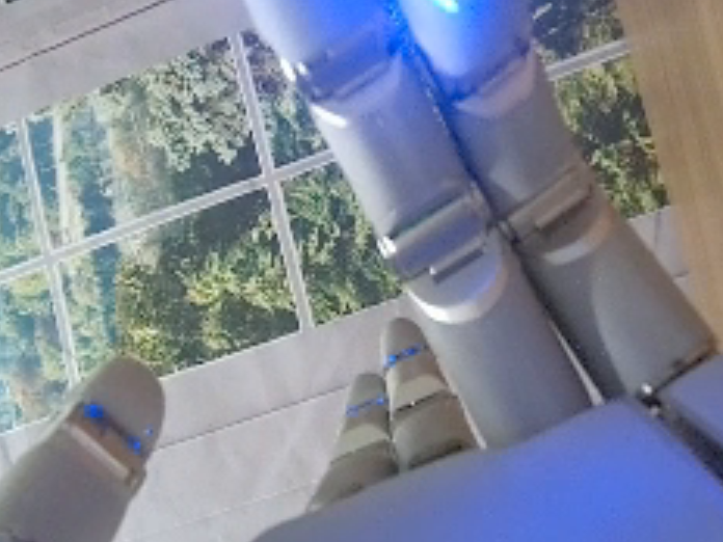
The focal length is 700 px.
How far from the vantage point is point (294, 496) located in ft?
1.720

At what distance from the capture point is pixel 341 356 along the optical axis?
0.527 meters

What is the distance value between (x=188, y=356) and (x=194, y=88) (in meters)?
0.198

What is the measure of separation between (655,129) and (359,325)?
0.811ft

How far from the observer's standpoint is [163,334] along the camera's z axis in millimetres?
563

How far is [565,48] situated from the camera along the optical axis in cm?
51.3

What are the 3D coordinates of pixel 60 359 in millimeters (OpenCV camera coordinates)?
(-238, 66, 581)

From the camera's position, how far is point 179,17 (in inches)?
23.29

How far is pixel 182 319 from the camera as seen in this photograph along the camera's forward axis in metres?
0.561

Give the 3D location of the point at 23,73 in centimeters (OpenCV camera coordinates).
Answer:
(-28.1, -15.2, 62.1)

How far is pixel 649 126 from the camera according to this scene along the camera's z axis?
1.592 ft

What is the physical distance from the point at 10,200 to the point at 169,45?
0.179m

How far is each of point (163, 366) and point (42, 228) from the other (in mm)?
152

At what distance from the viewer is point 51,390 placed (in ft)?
1.902

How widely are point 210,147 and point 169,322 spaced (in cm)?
13.1

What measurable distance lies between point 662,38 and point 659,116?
0.060 meters

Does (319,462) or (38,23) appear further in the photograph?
(38,23)

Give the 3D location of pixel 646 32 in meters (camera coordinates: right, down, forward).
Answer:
(0.187, -0.142, 0.444)

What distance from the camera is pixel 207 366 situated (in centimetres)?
55.1
